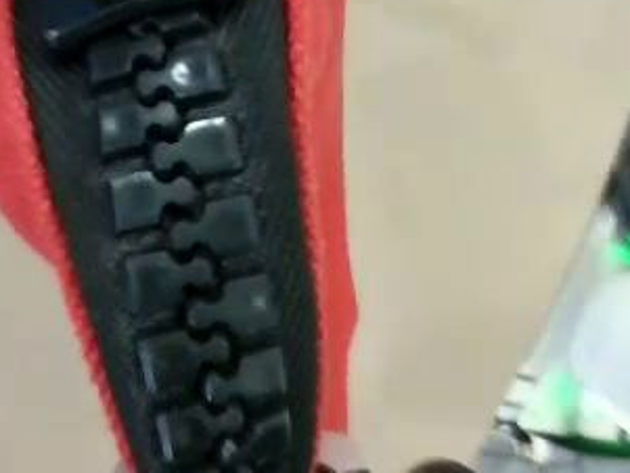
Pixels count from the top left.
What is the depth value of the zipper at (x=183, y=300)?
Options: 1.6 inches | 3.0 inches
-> 3.0 inches
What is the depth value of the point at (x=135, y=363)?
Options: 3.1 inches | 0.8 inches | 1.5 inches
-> 3.1 inches
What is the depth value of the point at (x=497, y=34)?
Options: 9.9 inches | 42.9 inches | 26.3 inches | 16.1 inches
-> 16.1 inches
